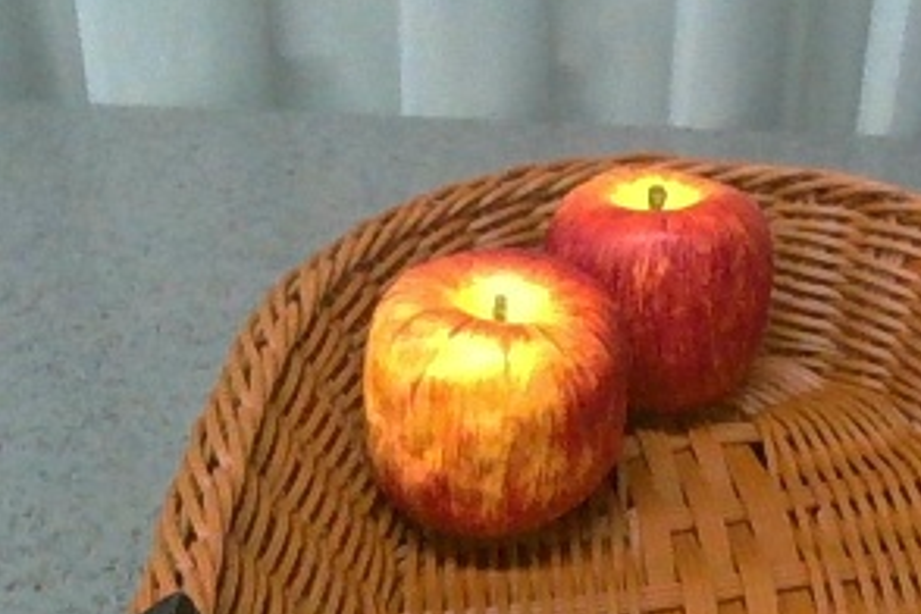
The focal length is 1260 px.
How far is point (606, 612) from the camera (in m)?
0.31
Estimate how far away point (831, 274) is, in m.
0.41
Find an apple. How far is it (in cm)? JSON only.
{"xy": [671, 239], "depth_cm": 34.1}
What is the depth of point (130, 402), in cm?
40.5
